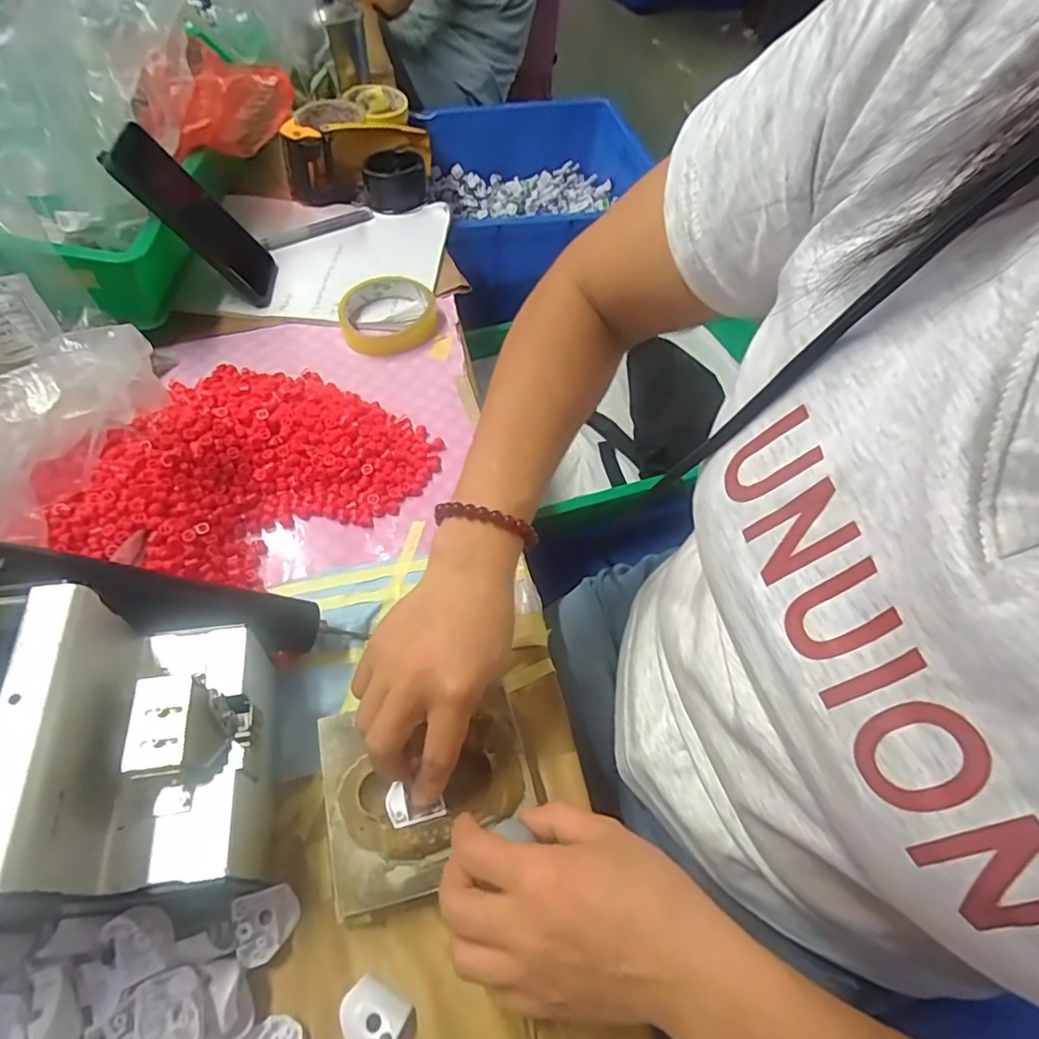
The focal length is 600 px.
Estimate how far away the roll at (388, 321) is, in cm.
58.1
